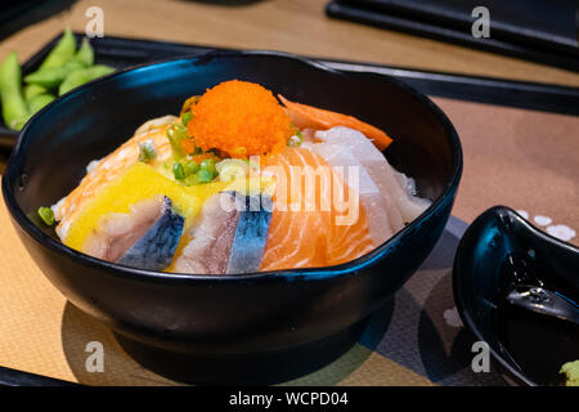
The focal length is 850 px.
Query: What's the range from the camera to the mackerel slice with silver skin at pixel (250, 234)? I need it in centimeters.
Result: Around 27.0 centimeters.
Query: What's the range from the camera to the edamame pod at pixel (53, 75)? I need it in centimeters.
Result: Around 43.3 centimeters.
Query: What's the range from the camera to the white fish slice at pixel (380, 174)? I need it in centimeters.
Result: Around 30.8 centimeters.
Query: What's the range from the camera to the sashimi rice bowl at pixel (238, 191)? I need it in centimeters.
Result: Around 27.8 centimeters.
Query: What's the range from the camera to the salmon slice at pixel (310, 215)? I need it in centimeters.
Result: Around 28.2 centimeters.
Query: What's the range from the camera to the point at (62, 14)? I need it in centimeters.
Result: Around 55.6 centimeters.
